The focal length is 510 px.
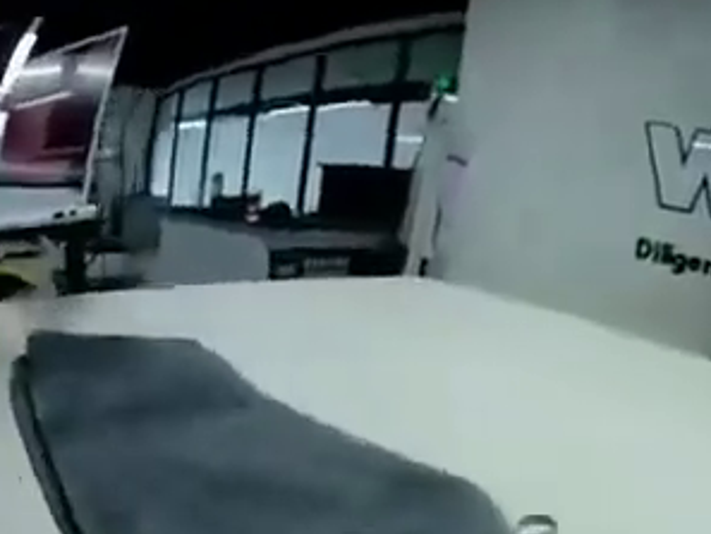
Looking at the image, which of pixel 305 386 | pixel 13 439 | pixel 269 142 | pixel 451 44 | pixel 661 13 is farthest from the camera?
pixel 269 142

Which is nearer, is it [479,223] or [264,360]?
[264,360]

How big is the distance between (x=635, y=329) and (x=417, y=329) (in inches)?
83.22

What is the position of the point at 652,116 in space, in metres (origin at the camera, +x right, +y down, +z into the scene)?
(1.509, -0.848, 2.239)

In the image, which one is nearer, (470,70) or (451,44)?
(470,70)

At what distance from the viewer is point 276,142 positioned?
16.737 ft

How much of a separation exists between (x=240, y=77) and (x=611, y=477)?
19.462 feet

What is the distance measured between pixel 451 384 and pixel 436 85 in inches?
145.80

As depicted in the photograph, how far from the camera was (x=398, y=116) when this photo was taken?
13.239ft

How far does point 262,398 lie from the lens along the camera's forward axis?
362 mm

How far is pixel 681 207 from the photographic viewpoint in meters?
2.156

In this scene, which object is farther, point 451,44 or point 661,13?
point 451,44

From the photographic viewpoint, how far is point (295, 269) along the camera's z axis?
2.501 metres

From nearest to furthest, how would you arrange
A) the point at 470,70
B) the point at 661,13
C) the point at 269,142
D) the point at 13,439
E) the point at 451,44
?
the point at 13,439, the point at 661,13, the point at 470,70, the point at 451,44, the point at 269,142

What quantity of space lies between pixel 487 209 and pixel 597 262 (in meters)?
0.703

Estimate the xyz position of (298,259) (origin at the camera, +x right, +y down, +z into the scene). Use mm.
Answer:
(-284, -38, 2509)

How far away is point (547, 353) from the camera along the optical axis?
2.130 ft

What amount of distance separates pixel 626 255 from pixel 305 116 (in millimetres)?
3387

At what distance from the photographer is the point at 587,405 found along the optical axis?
0.460 metres

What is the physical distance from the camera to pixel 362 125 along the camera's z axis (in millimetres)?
4294

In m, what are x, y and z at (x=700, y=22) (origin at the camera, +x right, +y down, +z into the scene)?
(1.760, -1.398, 2.008)

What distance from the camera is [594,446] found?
0.364 m

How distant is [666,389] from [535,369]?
0.185m
